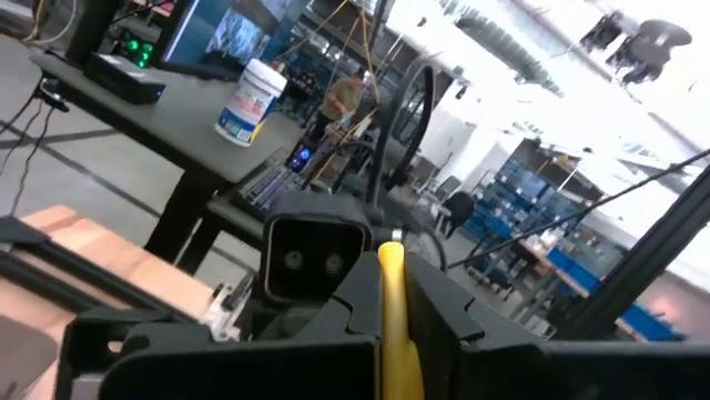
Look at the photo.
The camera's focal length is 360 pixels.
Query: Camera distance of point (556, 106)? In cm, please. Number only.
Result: 477.6
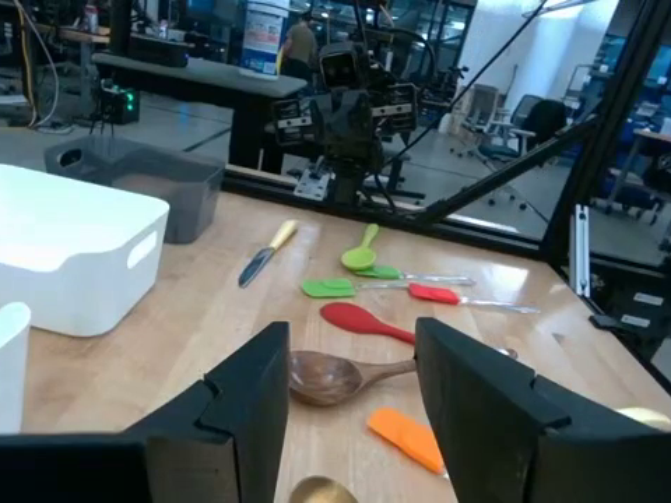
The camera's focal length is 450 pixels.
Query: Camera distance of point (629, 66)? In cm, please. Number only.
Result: 64.8
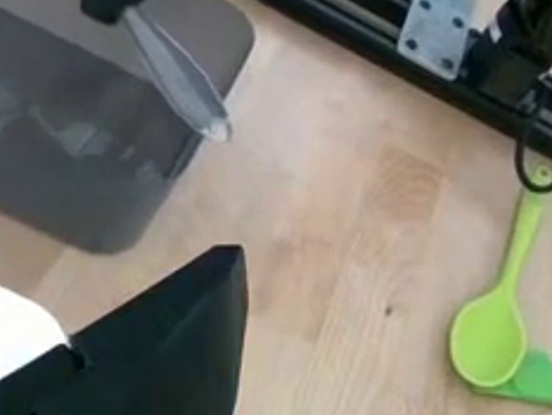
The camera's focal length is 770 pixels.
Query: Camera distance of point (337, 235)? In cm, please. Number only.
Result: 46.4
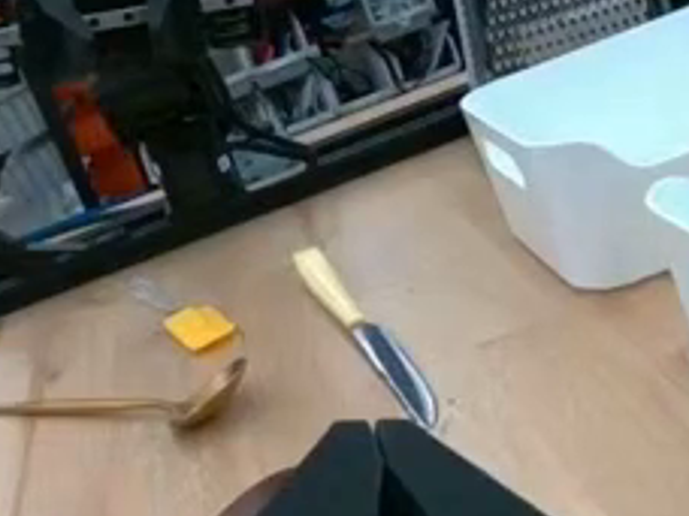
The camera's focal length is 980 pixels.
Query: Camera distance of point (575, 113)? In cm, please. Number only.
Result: 56.3
